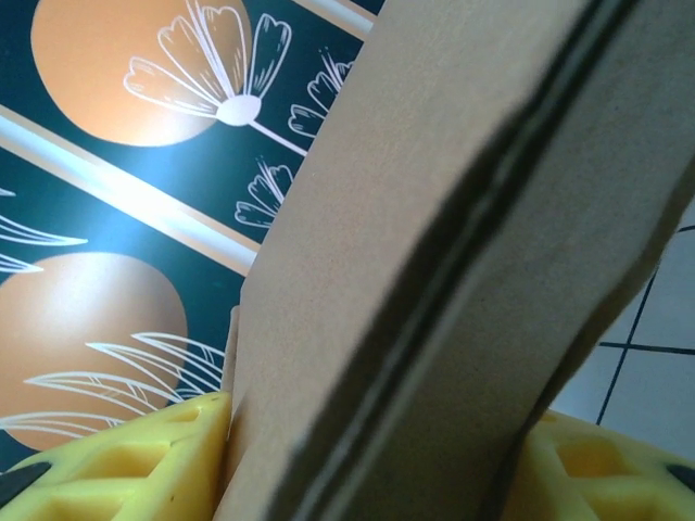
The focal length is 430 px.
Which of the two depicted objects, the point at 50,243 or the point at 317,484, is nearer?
the point at 317,484

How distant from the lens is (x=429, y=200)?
5.8cm

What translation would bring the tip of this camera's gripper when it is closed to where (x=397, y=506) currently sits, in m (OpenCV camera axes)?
(0.006, 0.002, -0.030)

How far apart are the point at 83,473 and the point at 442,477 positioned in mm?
53

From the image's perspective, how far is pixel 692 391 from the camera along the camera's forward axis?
25.7cm

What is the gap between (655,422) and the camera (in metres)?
0.268

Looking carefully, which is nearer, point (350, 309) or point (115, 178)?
point (350, 309)

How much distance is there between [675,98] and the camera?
0.173 feet

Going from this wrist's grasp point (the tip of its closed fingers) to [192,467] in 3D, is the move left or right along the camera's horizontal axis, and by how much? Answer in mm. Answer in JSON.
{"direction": "left", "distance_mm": 25}

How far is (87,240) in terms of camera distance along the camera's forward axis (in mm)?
499

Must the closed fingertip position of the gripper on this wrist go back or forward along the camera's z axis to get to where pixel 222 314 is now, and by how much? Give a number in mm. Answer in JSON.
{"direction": "forward", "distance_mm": 416}

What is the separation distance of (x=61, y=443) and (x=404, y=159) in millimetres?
557

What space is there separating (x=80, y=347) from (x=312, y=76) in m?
0.433

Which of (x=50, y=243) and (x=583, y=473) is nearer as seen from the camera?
(x=583, y=473)

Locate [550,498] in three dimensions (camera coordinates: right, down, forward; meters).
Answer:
(0.027, 0.031, 0.056)

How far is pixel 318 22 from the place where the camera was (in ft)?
1.866

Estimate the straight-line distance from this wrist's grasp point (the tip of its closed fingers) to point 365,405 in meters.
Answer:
0.038

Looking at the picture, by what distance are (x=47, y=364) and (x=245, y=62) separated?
43.1 cm

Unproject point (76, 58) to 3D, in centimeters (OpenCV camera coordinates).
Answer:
(-32.9, -25.1, 52.0)

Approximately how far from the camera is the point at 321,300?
0.277 ft

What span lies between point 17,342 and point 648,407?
599mm

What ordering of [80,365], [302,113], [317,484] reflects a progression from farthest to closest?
1. [302,113]
2. [80,365]
3. [317,484]

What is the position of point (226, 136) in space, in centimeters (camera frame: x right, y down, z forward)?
(-14.9, -15.8, 53.5)

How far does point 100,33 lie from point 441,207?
0.633 m

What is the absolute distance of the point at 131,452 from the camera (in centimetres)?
6.9

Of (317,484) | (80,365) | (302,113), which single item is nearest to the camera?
(317,484)

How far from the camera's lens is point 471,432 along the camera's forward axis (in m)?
0.064
